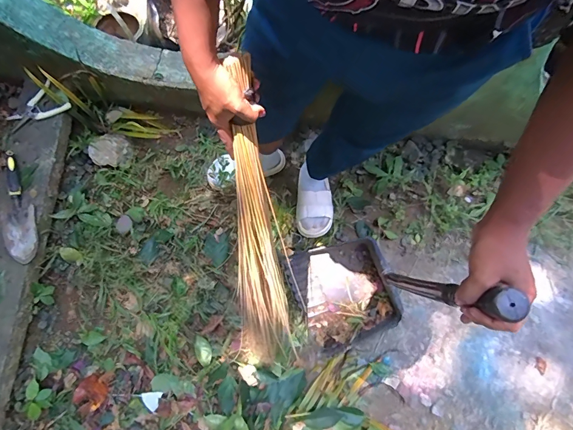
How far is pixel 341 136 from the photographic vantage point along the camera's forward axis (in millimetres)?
756

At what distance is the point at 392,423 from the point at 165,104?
3.662ft

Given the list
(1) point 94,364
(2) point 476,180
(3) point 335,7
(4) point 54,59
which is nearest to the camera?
(3) point 335,7

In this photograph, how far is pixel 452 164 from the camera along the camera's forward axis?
1.11m

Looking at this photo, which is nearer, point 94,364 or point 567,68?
point 567,68

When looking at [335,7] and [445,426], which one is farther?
[445,426]

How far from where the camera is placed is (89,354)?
0.93 m

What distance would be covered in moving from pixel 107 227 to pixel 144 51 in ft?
1.66

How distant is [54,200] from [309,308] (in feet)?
2.54

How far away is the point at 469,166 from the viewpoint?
43.65 inches

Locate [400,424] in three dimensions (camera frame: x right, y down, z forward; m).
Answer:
(0.298, 0.553, 0.950)

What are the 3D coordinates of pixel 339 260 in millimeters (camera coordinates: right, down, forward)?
(141, 125, 971)

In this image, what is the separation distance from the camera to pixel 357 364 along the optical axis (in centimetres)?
96.6

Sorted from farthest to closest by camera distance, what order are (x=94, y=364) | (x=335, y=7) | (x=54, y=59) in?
(x=94, y=364) → (x=54, y=59) → (x=335, y=7)

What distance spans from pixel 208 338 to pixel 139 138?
62.6 cm

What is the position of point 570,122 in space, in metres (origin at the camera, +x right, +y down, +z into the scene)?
(0.249, -0.081, 0.331)

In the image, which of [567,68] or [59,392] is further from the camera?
[59,392]

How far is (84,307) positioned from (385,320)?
822 mm

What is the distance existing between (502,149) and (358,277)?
0.59 m

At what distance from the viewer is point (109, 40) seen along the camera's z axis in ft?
3.00

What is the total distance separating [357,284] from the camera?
3.167ft

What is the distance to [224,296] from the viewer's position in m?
0.98

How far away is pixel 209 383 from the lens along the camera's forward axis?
0.88 m
